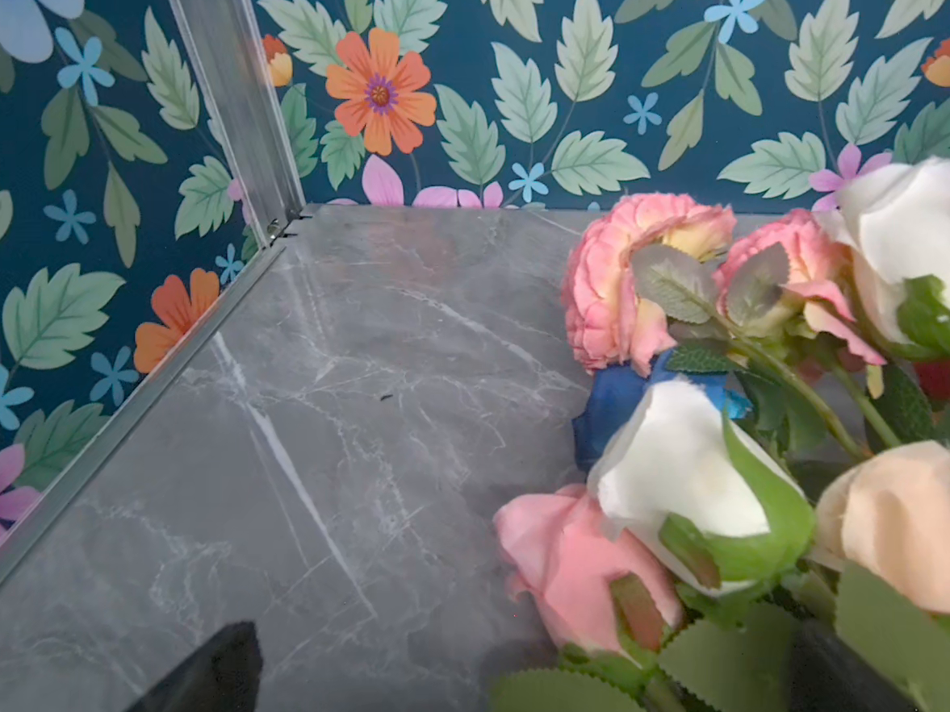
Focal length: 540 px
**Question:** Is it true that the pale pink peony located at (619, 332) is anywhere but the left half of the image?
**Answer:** Yes.

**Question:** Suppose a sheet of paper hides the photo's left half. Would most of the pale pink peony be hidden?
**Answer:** No.

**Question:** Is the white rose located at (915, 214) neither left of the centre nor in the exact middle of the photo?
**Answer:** Yes.

